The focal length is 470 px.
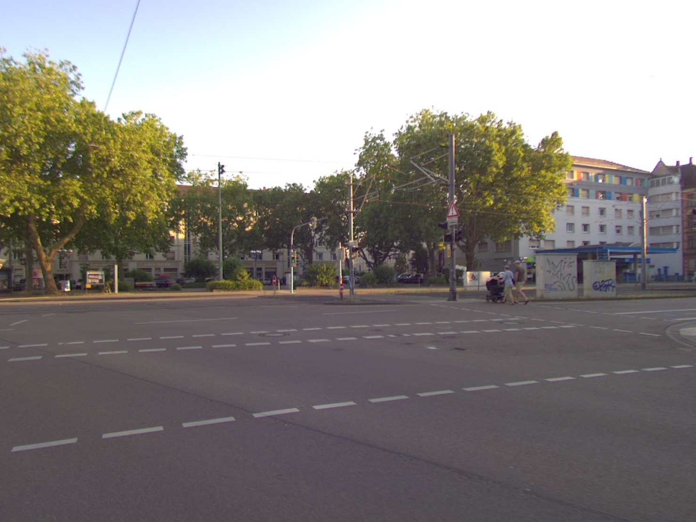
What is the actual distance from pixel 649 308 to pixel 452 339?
13254mm

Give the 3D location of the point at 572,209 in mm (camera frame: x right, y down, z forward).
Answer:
(36592, -8137, 79844)

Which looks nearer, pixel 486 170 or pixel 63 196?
pixel 63 196

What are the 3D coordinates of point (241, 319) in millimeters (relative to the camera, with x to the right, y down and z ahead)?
(-3518, 1858, 15337)

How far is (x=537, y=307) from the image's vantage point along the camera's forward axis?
19897 millimetres

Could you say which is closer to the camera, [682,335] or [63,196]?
[682,335]

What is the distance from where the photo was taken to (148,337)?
11.0 metres

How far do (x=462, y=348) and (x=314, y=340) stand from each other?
3.13 meters

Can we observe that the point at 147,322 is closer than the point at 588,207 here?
Yes

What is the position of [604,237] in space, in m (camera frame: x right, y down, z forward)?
(43.20, -3.84, 82.87)

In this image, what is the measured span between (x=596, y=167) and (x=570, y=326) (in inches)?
3089

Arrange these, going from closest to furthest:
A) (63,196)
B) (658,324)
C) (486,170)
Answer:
1. (658,324)
2. (63,196)
3. (486,170)

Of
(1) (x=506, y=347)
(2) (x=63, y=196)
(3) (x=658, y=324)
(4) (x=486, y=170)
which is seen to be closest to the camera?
(1) (x=506, y=347)

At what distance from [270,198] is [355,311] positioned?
2427 inches

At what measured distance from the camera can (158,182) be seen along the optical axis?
1681 inches

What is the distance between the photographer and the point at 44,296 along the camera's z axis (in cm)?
3938

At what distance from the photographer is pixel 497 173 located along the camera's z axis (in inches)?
2018

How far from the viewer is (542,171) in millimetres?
52841

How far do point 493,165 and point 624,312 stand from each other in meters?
33.3

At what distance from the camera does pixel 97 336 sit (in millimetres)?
11183

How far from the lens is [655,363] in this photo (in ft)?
27.3

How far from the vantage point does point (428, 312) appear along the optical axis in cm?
1736

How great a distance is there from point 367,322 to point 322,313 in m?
3.15
